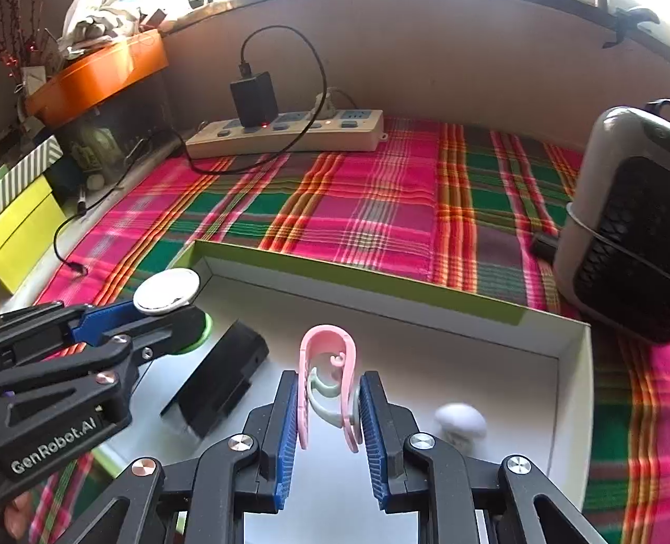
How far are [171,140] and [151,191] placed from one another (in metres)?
0.18

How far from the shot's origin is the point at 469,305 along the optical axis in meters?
0.15

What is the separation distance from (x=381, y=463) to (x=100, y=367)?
9.7 centimetres

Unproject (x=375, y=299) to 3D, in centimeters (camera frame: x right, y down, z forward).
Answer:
(2.2, 1.5, 17.2)

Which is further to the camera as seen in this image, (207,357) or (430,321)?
(430,321)

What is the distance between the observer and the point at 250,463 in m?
0.07

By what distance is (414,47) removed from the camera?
0.33 m

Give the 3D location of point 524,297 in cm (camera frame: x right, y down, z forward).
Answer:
(12.3, 1.4, 18.2)

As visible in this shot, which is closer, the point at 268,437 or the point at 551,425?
the point at 268,437

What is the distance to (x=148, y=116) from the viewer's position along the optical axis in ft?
1.42

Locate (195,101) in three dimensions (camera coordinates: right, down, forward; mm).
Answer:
(-235, -298, 459)

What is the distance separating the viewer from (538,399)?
13.3cm

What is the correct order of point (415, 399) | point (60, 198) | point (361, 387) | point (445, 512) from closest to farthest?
point (445, 512) → point (361, 387) → point (415, 399) → point (60, 198)

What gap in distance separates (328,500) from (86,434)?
0.10 meters

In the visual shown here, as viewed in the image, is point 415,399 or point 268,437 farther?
point 415,399

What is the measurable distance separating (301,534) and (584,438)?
0.13m

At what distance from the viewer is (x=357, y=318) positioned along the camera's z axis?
0.597ft

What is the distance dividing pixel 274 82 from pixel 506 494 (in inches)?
19.88

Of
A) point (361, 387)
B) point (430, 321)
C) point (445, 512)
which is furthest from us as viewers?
point (430, 321)

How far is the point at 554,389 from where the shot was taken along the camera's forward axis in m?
0.13

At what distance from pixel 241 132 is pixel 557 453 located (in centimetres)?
42.7

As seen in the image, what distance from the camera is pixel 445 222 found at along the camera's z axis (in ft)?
0.77

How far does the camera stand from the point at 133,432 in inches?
5.66
